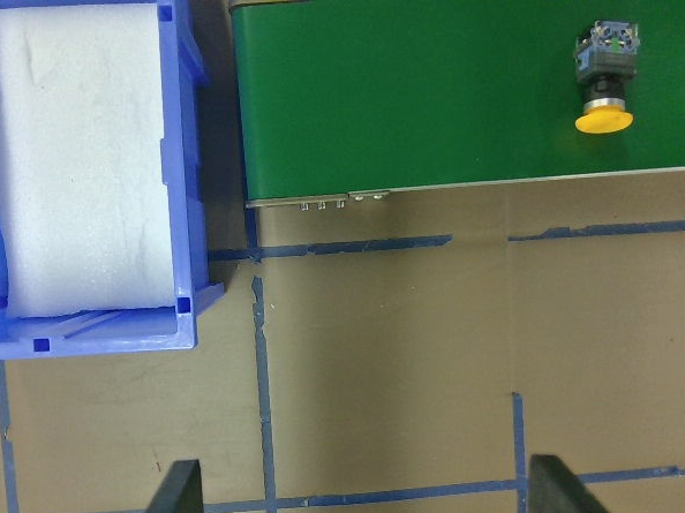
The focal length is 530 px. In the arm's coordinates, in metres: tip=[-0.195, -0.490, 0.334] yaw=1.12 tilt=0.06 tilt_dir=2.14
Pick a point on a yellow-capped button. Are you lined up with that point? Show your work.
Yellow-capped button: pixel (601, 120)
Going straight down, the gripper lands at: (320, 322)
Gap right in the image: about 0.212 m
Gap up in the image: about 0.164 m
Image right, in the arm's axes = (cos(yaw), sin(yaw)) = (cos(1.12), sin(1.12)) = (0.436, 0.900)
Image up, in the arm's axes = (-sin(yaw), cos(yaw)) = (-0.900, 0.436)
Move = gap right * image right + gap up * image up = 0.212 * (0.436, 0.900) + 0.164 * (-0.900, 0.436) = (-0.055, 0.262) m
Target = tip + move = (-0.195, -0.490) + (-0.055, 0.262) = (-0.250, -0.228) m
Length of the move = sqrt((-0.055)^2 + 0.262^2) = 0.268 m
Lined up (within 0.02 m)? 0.268 >= 0.02, so no
